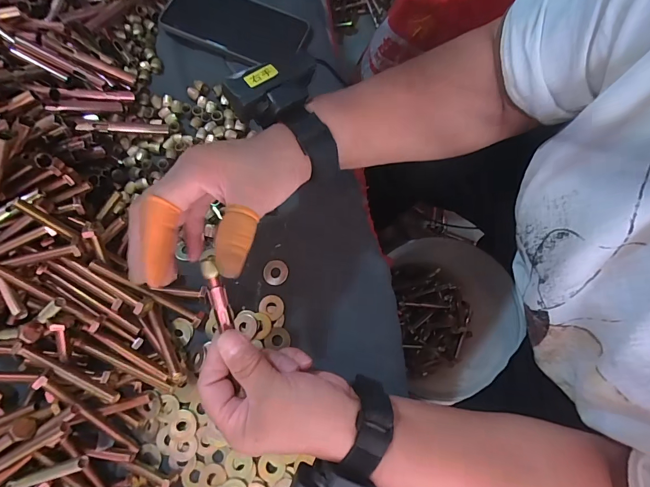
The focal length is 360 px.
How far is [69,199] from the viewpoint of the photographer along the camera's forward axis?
1.064 feet

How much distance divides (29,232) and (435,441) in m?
0.370

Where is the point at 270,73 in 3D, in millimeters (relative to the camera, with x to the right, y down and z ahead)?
(-40, -125, 262)

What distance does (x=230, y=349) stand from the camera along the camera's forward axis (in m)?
0.244

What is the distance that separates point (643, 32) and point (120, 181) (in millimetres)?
432

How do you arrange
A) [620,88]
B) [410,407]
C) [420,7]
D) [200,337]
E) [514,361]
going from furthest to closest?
[514,361] → [420,7] → [200,337] → [410,407] → [620,88]

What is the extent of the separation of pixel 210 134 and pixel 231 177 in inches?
7.16

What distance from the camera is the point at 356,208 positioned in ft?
1.209

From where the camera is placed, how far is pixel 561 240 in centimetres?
27.2

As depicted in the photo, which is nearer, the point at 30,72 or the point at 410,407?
the point at 410,407

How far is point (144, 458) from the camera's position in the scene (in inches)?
12.46

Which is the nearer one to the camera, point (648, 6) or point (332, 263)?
point (648, 6)

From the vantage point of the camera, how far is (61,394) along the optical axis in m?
0.292

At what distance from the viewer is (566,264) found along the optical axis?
263mm

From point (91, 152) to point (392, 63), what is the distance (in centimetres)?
40.2

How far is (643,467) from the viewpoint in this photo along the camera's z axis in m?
0.238

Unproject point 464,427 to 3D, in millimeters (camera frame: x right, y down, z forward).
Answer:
(105, 140, 269)

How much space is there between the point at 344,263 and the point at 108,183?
25.7cm

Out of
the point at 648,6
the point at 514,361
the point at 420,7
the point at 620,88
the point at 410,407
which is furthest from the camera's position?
the point at 514,361

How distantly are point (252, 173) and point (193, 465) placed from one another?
0.865 feet

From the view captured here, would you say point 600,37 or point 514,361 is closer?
point 600,37

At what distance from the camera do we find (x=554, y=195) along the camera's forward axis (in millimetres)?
282

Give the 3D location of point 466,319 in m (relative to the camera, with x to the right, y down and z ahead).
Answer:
(0.282, 0.152, 0.710)
